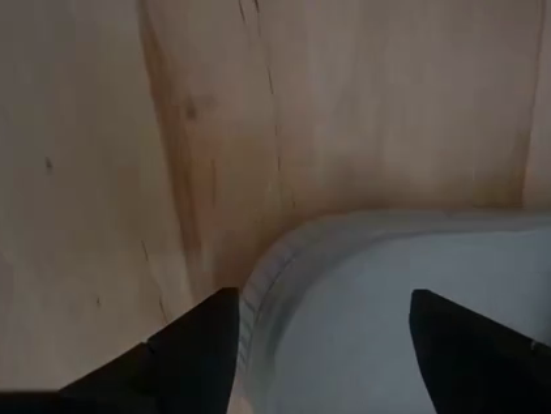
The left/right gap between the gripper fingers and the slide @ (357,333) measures 1.5 cm to the right.
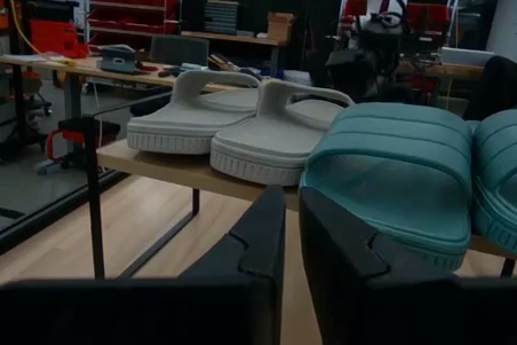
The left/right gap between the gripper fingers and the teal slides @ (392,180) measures 7.0 cm to the right.
